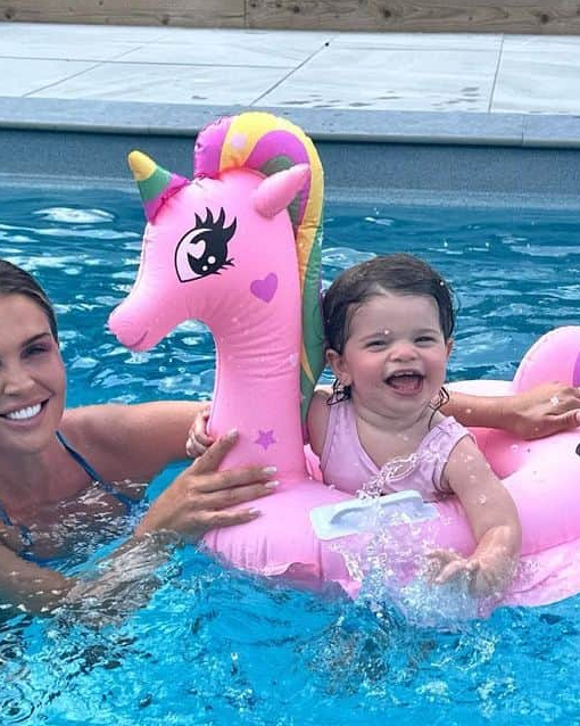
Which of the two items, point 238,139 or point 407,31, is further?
point 407,31

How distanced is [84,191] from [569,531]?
420 cm

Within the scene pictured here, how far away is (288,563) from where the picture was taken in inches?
119

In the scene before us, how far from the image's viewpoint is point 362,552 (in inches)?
116

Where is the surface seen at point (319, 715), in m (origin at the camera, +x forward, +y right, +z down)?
(2.86, 0.06, 0.71)

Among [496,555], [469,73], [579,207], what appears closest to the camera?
[496,555]

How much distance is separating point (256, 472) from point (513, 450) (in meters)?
0.67

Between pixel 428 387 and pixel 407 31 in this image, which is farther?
pixel 407 31

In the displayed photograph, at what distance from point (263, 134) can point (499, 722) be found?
1.30 meters

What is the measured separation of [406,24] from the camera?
11.0 m

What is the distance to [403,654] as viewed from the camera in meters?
2.97

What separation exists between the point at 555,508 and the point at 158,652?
93 cm

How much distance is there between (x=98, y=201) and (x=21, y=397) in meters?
3.97

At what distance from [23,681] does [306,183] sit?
1.20 meters

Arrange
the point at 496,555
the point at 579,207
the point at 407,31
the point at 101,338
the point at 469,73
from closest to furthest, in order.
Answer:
the point at 496,555 → the point at 101,338 → the point at 579,207 → the point at 469,73 → the point at 407,31

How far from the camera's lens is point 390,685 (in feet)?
9.56

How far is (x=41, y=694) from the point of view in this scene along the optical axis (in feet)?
9.48

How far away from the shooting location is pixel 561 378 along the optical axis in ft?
11.8

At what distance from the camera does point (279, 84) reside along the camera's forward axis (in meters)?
8.20

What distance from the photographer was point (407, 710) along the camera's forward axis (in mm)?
2865

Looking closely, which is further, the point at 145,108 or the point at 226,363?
the point at 145,108

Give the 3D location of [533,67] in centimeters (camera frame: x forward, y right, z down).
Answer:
(899, 159, -193)

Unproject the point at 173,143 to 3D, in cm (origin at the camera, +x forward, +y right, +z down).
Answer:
(685, -58, -110)
